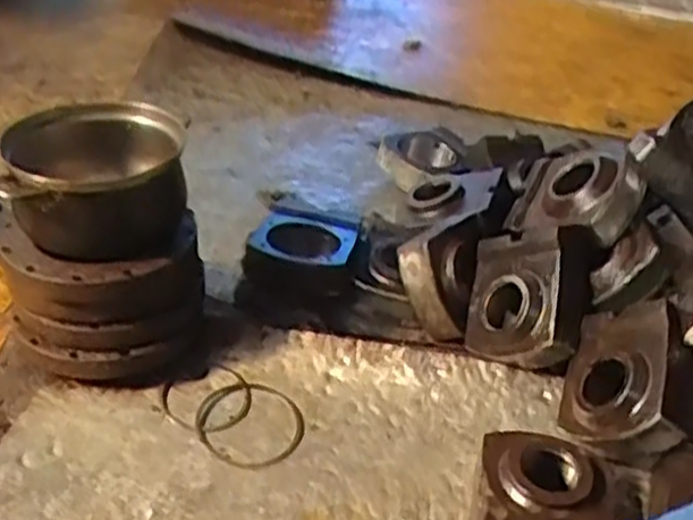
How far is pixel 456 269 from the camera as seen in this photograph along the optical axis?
4.292 feet

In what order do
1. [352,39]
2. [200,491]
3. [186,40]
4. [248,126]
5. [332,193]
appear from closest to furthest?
[200,491], [332,193], [248,126], [186,40], [352,39]

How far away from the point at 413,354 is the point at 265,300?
27.7 centimetres

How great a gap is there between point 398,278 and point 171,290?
15.08 inches

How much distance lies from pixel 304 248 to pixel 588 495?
0.592 m

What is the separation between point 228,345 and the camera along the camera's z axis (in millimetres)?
1234

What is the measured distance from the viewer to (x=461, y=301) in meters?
1.312

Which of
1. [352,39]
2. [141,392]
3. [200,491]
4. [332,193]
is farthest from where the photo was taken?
[352,39]

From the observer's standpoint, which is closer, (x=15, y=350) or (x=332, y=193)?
(x=15, y=350)

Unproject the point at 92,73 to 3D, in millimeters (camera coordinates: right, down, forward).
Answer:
(-660, -485, 2197)

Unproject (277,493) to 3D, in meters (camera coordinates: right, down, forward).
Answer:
(-0.087, 0.294, 1.062)

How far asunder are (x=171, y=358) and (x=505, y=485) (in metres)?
0.480

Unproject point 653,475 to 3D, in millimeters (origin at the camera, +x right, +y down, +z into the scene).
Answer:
(393, 275, 1074)

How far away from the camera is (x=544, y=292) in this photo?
3.964ft

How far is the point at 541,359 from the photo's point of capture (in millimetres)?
1209

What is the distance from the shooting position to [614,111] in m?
2.375

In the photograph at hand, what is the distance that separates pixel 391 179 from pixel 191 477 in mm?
877

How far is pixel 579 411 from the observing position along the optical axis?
110.8 centimetres

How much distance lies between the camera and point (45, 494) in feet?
3.311

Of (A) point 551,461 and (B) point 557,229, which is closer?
(A) point 551,461

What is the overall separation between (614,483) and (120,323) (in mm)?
672

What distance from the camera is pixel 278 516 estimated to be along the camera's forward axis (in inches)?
40.74
